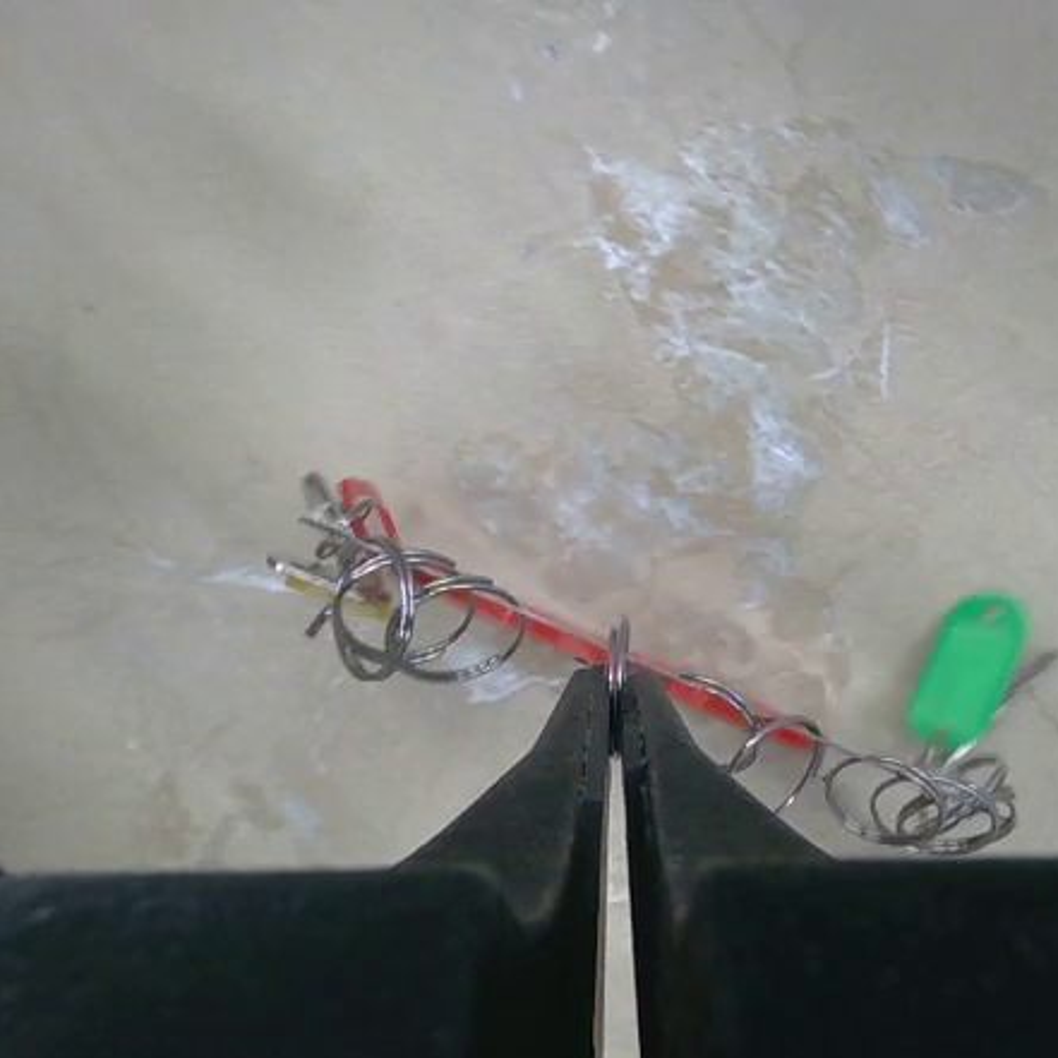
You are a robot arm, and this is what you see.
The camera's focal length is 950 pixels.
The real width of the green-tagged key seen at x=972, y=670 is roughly 2.3 centimetres.
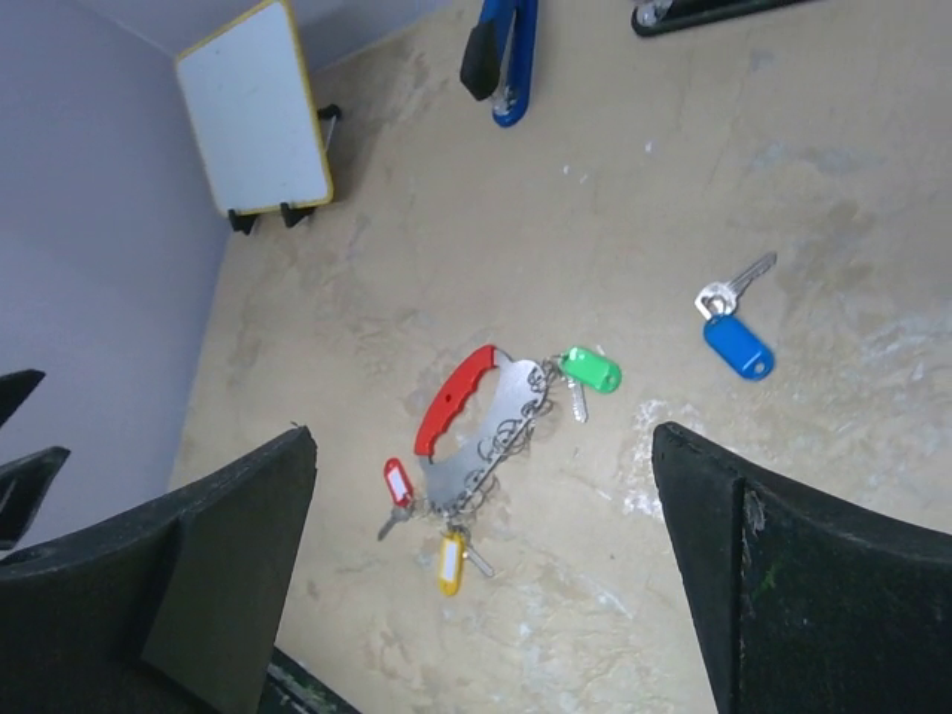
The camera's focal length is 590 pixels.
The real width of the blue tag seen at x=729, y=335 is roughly 2.2 centimetres.
